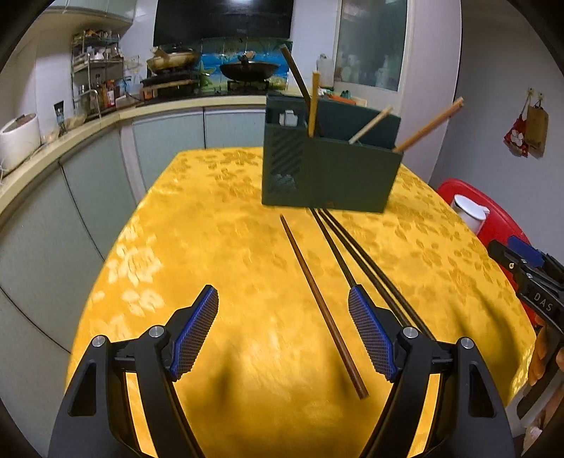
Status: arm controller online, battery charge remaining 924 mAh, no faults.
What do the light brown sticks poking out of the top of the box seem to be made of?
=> They seem to be made of wood.
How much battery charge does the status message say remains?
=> 924 mAh
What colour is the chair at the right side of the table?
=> The chair is red.
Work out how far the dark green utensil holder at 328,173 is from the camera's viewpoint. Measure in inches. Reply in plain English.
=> I'd estimate 12 in.
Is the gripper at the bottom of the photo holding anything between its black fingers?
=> No, there is nothing held between the black fingers.
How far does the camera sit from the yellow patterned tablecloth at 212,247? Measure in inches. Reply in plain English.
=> Approximately 10 in.
